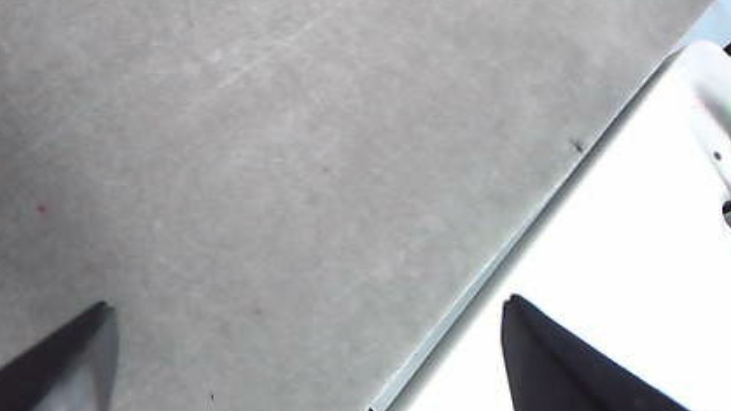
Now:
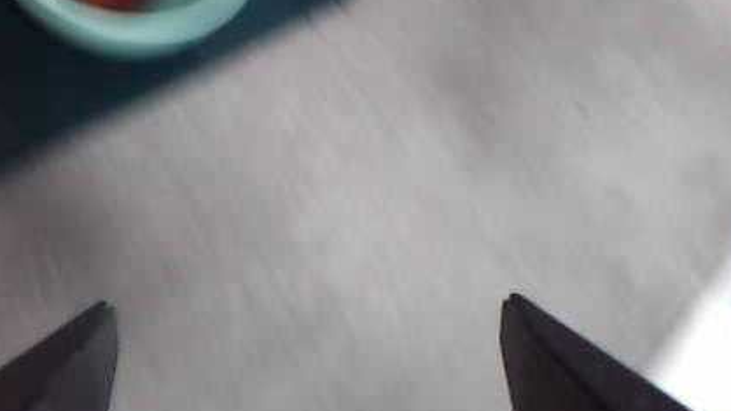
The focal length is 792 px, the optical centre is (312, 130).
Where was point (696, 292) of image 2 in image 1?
[649, 72]
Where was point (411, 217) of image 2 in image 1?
[363, 1]
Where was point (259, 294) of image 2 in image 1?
[215, 68]
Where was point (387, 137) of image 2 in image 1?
out of view
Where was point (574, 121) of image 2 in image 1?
out of view
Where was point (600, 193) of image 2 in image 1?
out of view
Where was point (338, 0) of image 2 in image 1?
out of view
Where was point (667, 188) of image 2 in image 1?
out of view
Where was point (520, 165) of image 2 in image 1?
out of view
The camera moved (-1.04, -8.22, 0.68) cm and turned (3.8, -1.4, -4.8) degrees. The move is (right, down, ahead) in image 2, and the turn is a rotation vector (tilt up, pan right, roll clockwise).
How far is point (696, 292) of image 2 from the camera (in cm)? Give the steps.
In image 1: (649, 72)
Lens distortion: small
With the camera's turn undone = (649, 72) rotated by (-3.8, 1.4, 4.8) degrees = (673, 154)
Shift in y = 154 - 292 = -138 px
Pixels from centre = 154 - 130 = 24 px
Depth = (focal length * move down - pixels from centre * move ahead) / shift = (792 * (-8.22) - 24 * 0.68) / (-138) = (-6510.24 - 16.32) / (-138) = -6526.56 / (-138) = 47.3 cm
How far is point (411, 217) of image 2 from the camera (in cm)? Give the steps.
In image 1: (363, 1)
Lens distortion: small
With the camera's turn undone = (363, 1) rotated by (-3.8, 1.4, 4.8) degrees = (390, 60)
Shift in y = 60 - 217 = -157 px
Pixels from centre = 60 - 130 = -70 px
Depth = (focal length * move down - pixels from centre * move ahead) / shift = (792 * (-8.22) - (-70) * 0.68) / (-157) = (-6510.24 - (-47.6)) / (-157) = -6462.64 / (-157) = 41.2 cm
